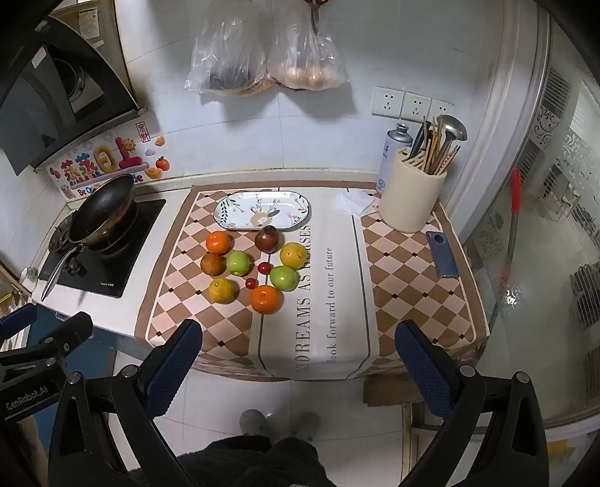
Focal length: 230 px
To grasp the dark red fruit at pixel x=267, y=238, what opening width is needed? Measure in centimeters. ~5.7 cm
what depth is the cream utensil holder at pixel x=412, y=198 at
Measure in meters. ~0.530 m
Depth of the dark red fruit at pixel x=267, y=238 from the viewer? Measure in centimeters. ~55.5 cm
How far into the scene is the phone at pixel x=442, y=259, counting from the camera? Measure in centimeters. ~55.9 cm
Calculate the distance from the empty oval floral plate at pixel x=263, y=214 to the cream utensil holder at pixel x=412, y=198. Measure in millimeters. ~420 mm
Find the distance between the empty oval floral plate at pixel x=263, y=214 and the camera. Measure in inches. ~26.4 in
